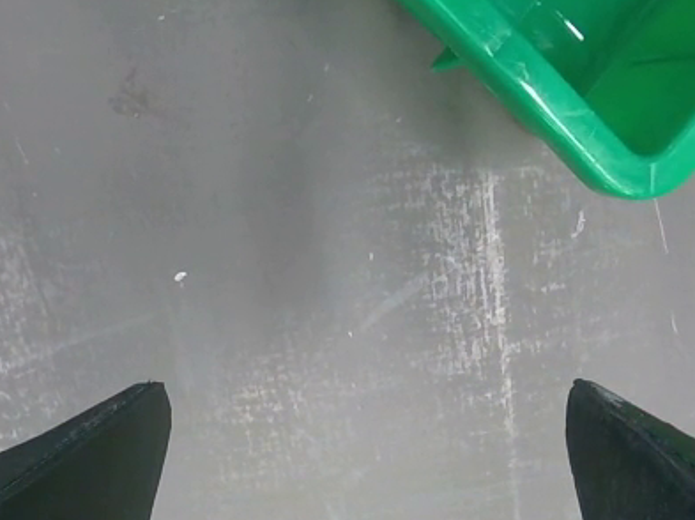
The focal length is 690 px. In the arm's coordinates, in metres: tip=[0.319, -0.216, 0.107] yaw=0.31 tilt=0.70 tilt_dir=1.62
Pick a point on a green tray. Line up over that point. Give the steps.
Green tray: pixel (625, 16)
Where the gripper would land: (308, 316)
Error right in the image: about 0.107 m
Error up in the image: about 0.099 m
Image right, in the arm's axes = (cos(yaw), sin(yaw)) = (cos(0.31), sin(0.31)) = (0.952, 0.305)
Image up, in the arm's axes = (-sin(yaw), cos(yaw)) = (-0.305, 0.952)
Move = error right * image right + error up * image up = 0.107 * (0.952, 0.305) + 0.099 * (-0.305, 0.952) = (0.072, 0.127) m
Target = tip + move = (0.319, -0.216) + (0.072, 0.127) = (0.391, -0.089) m
Distance to move = sqrt(0.072^2 + 0.127^2) = 0.146 m
Lined up already (within 0.02 m)? 0.146 >= 0.02, so no
